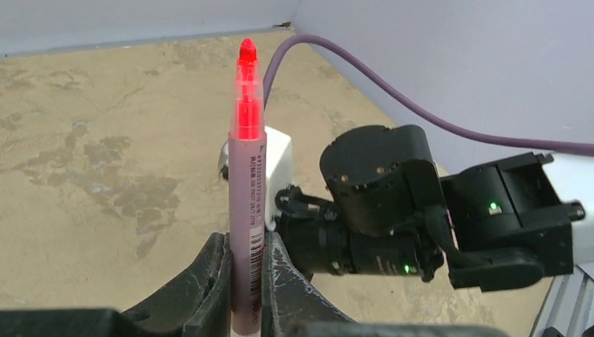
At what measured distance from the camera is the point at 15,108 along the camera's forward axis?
432 millimetres

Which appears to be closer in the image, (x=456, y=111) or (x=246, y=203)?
(x=246, y=203)

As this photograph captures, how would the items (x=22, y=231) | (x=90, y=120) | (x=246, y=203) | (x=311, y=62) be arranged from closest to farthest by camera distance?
1. (x=246, y=203)
2. (x=22, y=231)
3. (x=90, y=120)
4. (x=311, y=62)

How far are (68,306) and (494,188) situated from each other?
35.3cm

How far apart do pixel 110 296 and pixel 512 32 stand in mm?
698

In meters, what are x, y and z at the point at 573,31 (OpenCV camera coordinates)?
(0.413, -0.204, 0.606)

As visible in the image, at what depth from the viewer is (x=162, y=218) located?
422 millimetres

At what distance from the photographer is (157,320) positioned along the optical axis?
0.218 ft

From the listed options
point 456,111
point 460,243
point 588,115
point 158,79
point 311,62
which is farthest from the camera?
point 311,62

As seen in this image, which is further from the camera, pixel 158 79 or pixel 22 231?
pixel 158 79

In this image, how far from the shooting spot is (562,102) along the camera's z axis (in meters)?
0.64

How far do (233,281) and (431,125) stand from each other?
72.6cm

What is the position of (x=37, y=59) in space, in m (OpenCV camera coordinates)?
(-0.353, -0.148, 0.497)

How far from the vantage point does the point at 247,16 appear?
2.643ft

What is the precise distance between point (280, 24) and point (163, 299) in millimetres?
896

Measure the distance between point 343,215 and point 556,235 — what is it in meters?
0.13

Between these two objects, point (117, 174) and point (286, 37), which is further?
point (286, 37)

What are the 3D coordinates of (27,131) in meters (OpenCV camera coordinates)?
(-0.311, -0.042, 0.419)

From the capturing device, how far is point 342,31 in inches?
33.41

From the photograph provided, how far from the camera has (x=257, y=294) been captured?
0.12m

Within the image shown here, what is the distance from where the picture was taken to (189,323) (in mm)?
65

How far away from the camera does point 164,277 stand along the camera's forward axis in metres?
0.38

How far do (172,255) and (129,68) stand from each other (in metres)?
0.32
